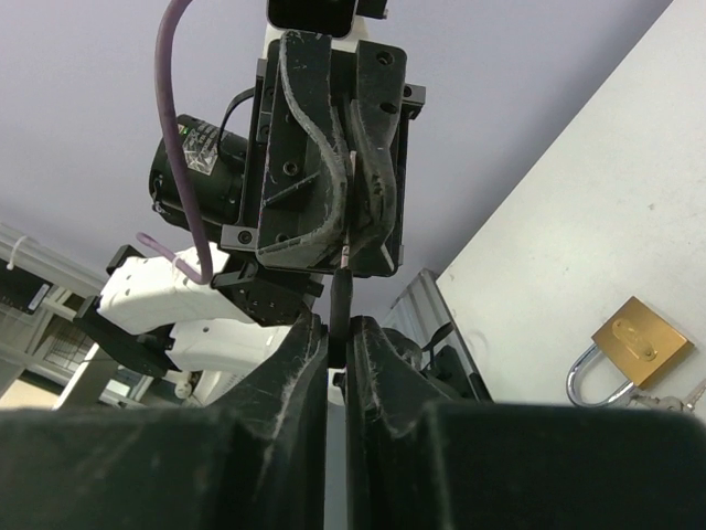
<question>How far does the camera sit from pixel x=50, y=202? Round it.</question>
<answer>67 cm</answer>
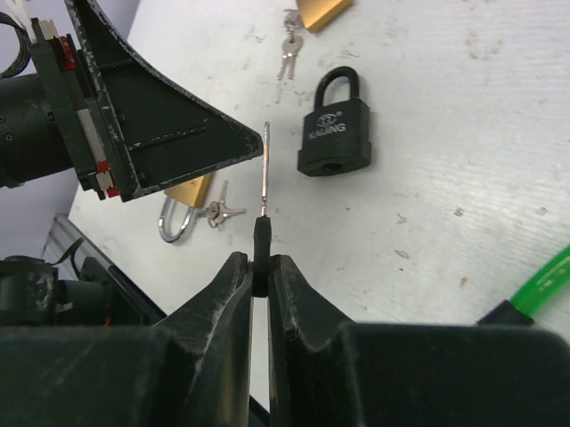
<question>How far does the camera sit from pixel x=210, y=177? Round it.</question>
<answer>42 cm</answer>
